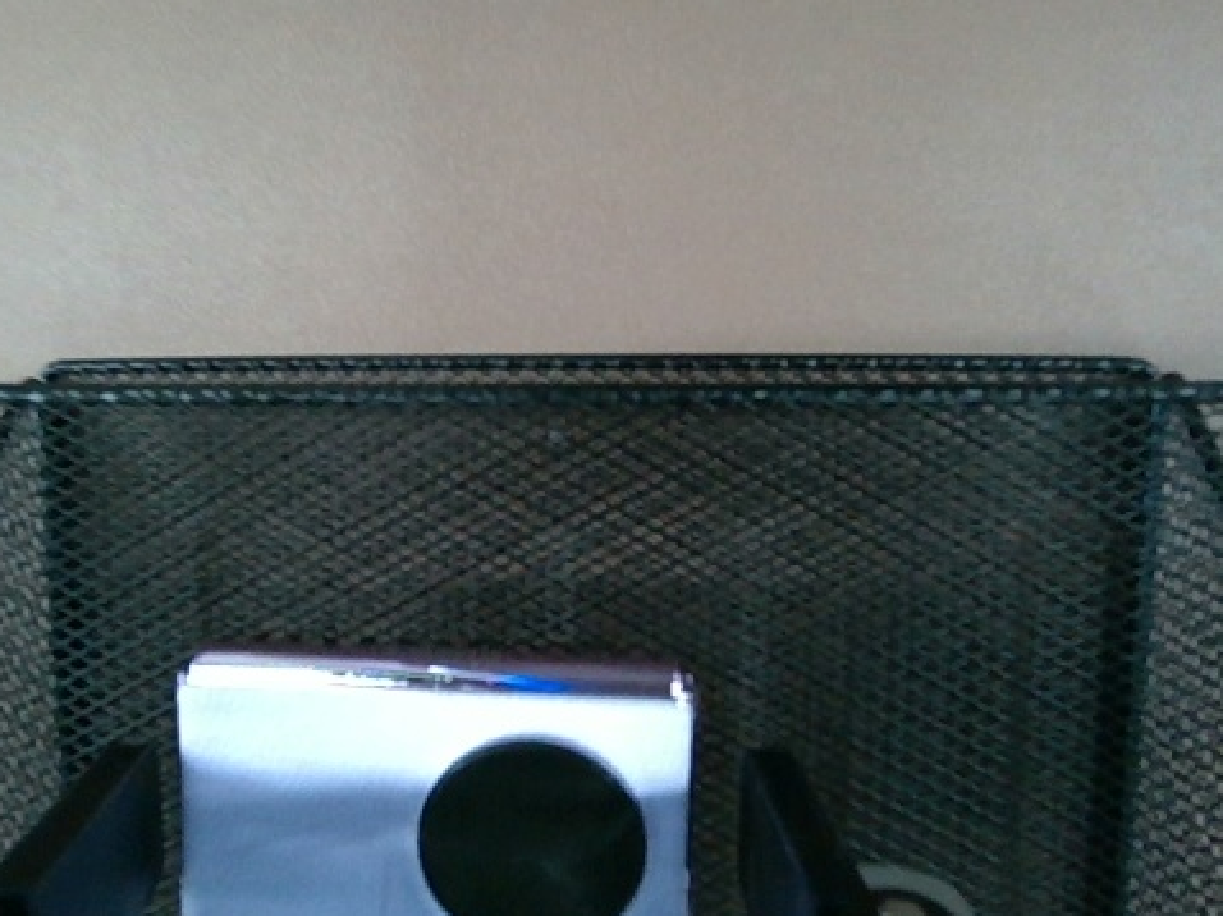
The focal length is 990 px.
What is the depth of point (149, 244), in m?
0.225
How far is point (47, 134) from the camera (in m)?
0.225
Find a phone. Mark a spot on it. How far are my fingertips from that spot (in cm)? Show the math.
Where the fingertips would meet: at (460, 774), depth: about 16.4 cm
Phone: at (318, 822), depth: about 14.1 cm
Ahead = object depth - fingertip depth = 14.1 - 16.4 = -2.3 cm
Right of the fingertips: about -1.9 cm
Down from the fingertips: about -0.1 cm
Distance = sqrt(ahead^2 + right^2 + down^2) = sqrt((-2.3)^2 + (-1.9)^2 + (-0.1)^2) = 3.0 cm
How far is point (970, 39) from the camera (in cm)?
20.8
